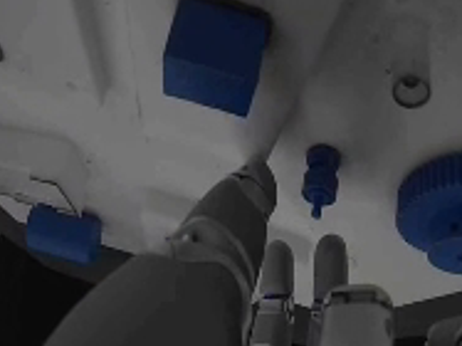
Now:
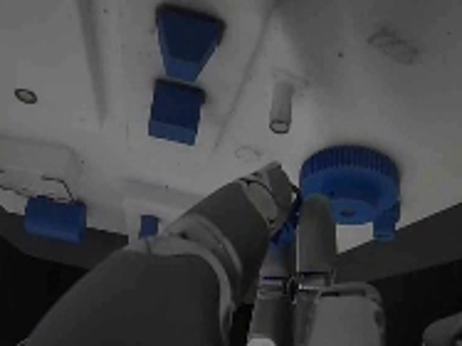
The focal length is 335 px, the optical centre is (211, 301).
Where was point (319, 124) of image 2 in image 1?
[447, 108]
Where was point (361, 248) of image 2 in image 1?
[449, 297]
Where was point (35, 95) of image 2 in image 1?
[1, 47]
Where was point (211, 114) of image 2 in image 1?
[279, 71]
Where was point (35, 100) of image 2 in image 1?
[2, 56]
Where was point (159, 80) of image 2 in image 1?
out of view
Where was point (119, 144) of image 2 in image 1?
[133, 133]
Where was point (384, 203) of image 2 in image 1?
out of view
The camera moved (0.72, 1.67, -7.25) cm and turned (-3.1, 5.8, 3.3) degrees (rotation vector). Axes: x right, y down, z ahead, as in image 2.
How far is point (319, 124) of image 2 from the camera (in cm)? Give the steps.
Same point in image 1: (447, 108)
Lens distortion: too large to triangulate
Depth ≈ 15.5 cm
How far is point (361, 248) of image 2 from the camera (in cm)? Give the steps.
Same point in image 1: (449, 297)
Lens distortion: too large to triangulate
Depth ≈ 29.5 cm
